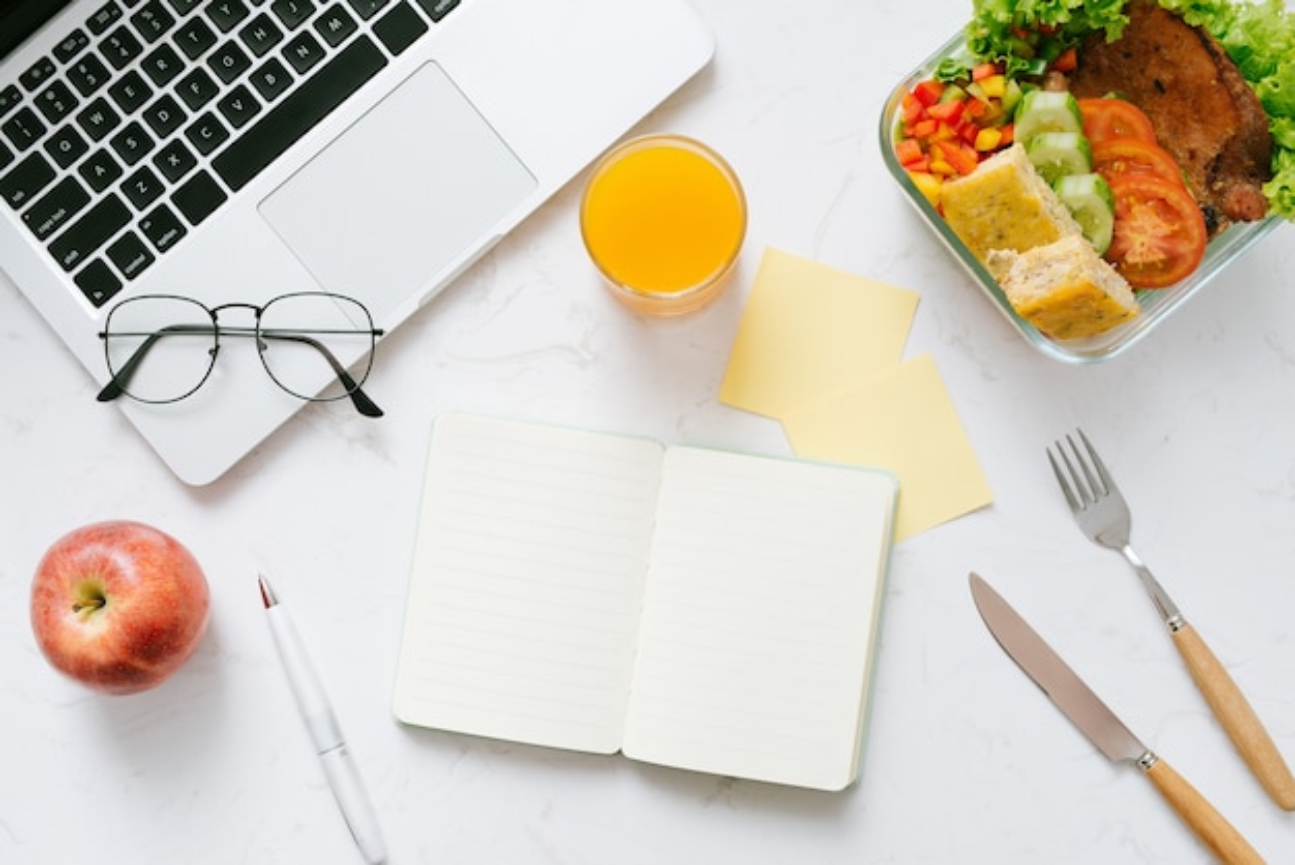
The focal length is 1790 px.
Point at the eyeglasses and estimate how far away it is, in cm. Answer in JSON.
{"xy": [280, 334], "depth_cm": 83.0}
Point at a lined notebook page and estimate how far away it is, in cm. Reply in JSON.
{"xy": [760, 619], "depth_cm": 84.2}
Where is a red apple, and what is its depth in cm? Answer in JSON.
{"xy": [118, 605], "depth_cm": 80.9}
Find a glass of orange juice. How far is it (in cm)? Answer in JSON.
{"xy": [663, 222], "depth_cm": 82.3}
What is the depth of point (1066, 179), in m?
0.787
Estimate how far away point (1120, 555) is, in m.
0.849
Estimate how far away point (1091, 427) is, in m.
0.855
